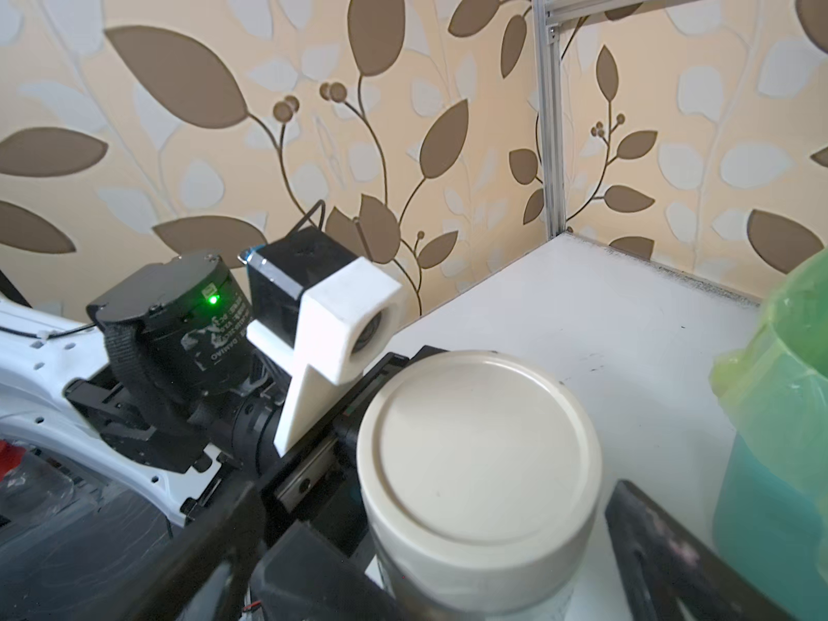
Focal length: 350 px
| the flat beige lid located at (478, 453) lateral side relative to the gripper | right |
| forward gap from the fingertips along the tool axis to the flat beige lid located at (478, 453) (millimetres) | 20 |
